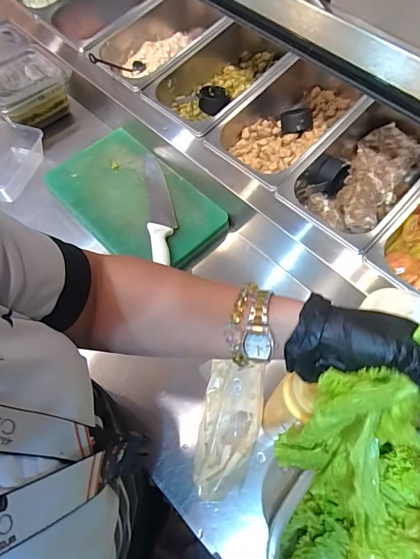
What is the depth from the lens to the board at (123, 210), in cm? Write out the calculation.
Opposite edges: (74, 155), (199, 256)
True size across the line of sight ~ 31.0 cm
Size in the image = sqrt((199 - 74)**2 + (256 - 155)**2) = 161 px
Focal length ~ 390 px
Distance from the camera = focal length * true size / size in the image = 390 * 31.0 / 161 = 75.1 cm
